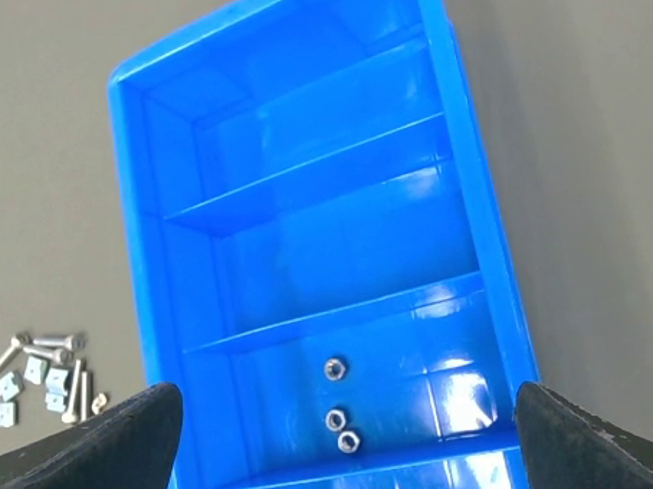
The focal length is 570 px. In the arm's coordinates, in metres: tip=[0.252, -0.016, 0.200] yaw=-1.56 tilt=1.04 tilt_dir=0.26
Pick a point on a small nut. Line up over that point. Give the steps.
Small nut: pixel (337, 419)
Where the gripper would land: (477, 386)
Error right in the image: about -0.087 m
Error up in the image: about -0.021 m
Image right, in the arm's axes = (cos(yaw), sin(yaw)) = (cos(-1.56), sin(-1.56)) = (0.011, -1.000)
Image up, in the arm's axes = (-sin(yaw), cos(yaw)) = (1.000, 0.011)
Move = error right * image right + error up * image up = -0.087 * (0.011, -1.000) + (-0.021) * (1.000, 0.011) = (-0.022, 0.087) m
Target = tip + move = (0.252, -0.016) + (-0.022, 0.087) = (0.230, 0.071) m
Distance to move = sqrt((-0.022)^2 + 0.087^2) = 0.090 m
Already lined up (within 0.02 m)? 0.090 >= 0.02, so no
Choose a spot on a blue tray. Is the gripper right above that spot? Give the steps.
Blue tray: pixel (311, 212)
Where the gripper would land: (477, 386)
Error right in the image: about -0.103 m
Error up in the image: about 0.111 m
Image right, in the arm's axes = (cos(yaw), sin(yaw)) = (cos(-1.56), sin(-1.56)) = (0.011, -1.000)
Image up, in the arm's axes = (-sin(yaw), cos(yaw)) = (1.000, 0.011)
Move = error right * image right + error up * image up = -0.103 * (0.011, -1.000) + 0.111 * (1.000, 0.011) = (0.110, 0.104) m
Target = tip + move = (0.252, -0.016) + (0.110, 0.104) = (0.362, 0.088) m
Distance to move = sqrt(0.110^2 + 0.104^2) = 0.151 m
Lined up (within 0.02 m)? 0.151 >= 0.02, so no
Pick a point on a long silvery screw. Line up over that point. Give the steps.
Long silvery screw: pixel (65, 416)
Where the gripper would land: (477, 386)
Error right in the image: about -0.317 m
Error up in the image: about -0.026 m
Image right, in the arm's axes = (cos(yaw), sin(yaw)) = (cos(-1.56), sin(-1.56)) = (0.011, -1.000)
Image up, in the arm's axes = (-sin(yaw), cos(yaw)) = (1.000, 0.011)
Move = error right * image right + error up * image up = -0.317 * (0.011, -1.000) + (-0.026) * (1.000, 0.011) = (-0.029, 0.317) m
Target = tip + move = (0.252, -0.016) + (-0.029, 0.317) = (0.223, 0.301) m
Distance to move = sqrt((-0.029)^2 + 0.317^2) = 0.318 m
Already lined up (within 0.02 m)? 0.318 >= 0.02, so no
